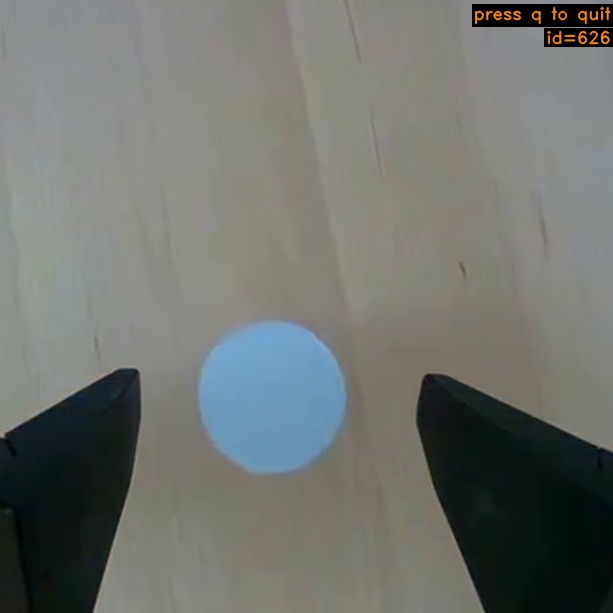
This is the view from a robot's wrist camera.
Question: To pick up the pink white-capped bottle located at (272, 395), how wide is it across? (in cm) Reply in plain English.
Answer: About 2.6 centimeters, judging by the image.

